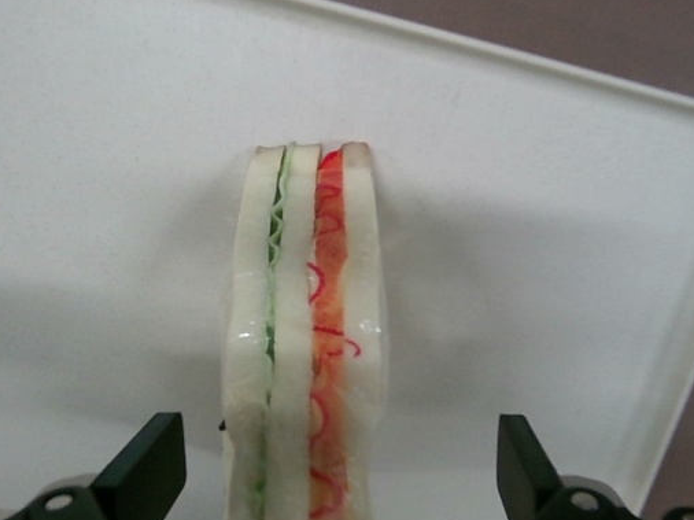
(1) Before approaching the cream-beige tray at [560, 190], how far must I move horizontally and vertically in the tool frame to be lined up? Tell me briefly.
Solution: Go 8.9 cm right and 6.7 cm up.
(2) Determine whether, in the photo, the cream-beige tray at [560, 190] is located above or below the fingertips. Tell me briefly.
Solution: The cream-beige tray at [560, 190] appears above the fingertips in the photo.
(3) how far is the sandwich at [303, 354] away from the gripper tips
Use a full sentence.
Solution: Measured at the fingertips, my distance to the sandwich at [303, 354] is 2.8 cm.
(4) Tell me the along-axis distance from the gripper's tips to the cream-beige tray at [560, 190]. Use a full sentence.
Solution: For the fingertips to be even with the cream-beige tray at [560, 190], the arm must advance 7.9 cm.
